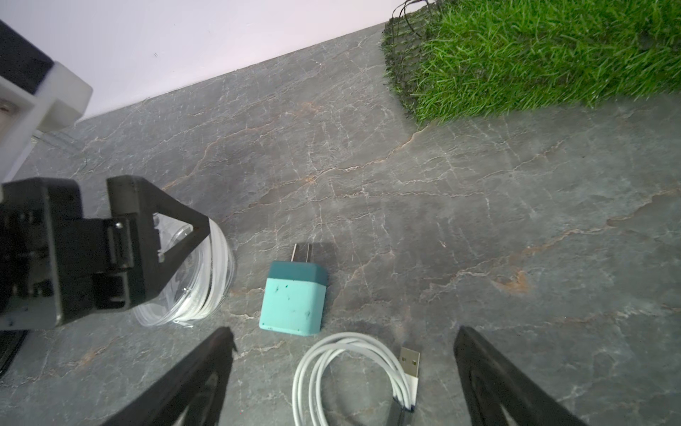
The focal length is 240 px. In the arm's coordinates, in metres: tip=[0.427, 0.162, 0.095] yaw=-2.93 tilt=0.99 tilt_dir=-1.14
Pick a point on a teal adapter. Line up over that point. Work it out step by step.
Teal adapter: pixel (293, 300)
Going straight down, the gripper lands at: (374, 343)
Error right in the image ~ -0.055 m
Error up in the image ~ 0.024 m
Image right, in the arm's axes = (cos(yaw), sin(yaw)) = (cos(-2.93), sin(-2.93)) = (-0.978, -0.210)
Image up, in the arm's axes = (-sin(yaw), cos(yaw)) = (0.210, -0.978)
Move = error right * image right + error up * image up = -0.055 * (-0.978, -0.210) + 0.024 * (0.210, -0.978) = (0.059, -0.012) m
Target = tip + move = (0.427, 0.162) + (0.059, -0.012) = (0.486, 0.150) m
Distance to move = sqrt(0.059**2 + (-0.012)**2) = 0.060 m
Lined up to begin with (within 0.02 m)? 0.060 >= 0.02, so no
